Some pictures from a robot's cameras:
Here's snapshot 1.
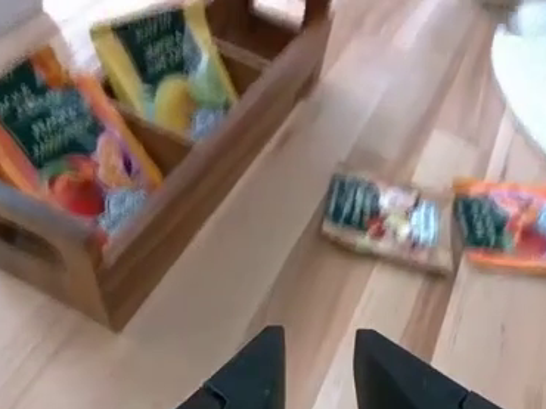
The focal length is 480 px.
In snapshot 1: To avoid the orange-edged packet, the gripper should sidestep left.
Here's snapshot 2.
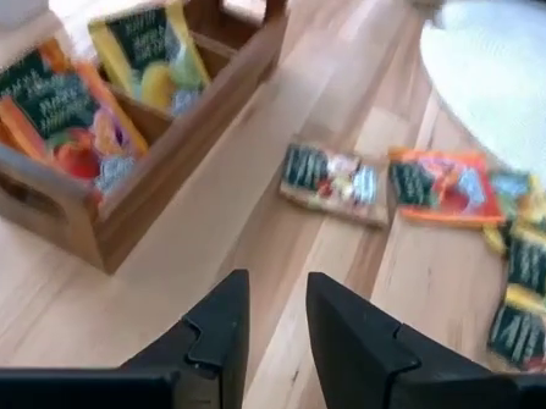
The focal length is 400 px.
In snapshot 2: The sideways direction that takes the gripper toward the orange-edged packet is right.
